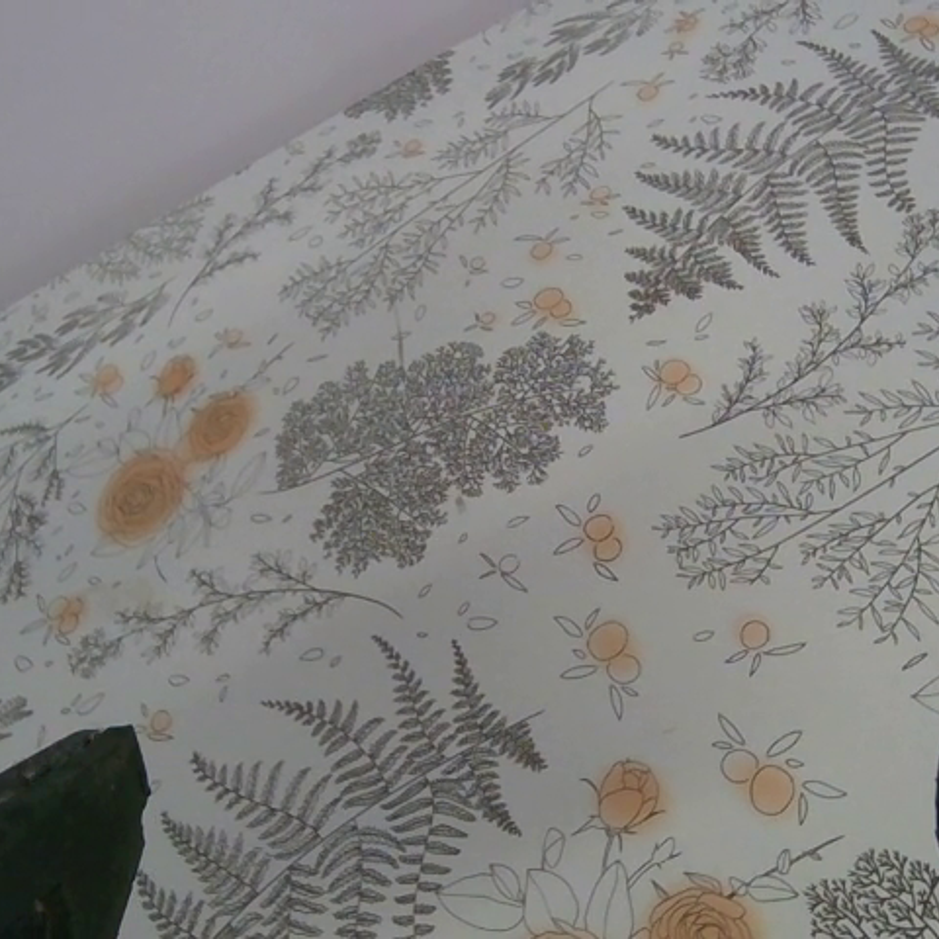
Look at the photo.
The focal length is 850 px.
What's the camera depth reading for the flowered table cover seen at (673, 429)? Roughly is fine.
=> Somewhere near 28 cm.
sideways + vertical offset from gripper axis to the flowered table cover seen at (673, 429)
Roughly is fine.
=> It's 5 cm right and 4 cm down.
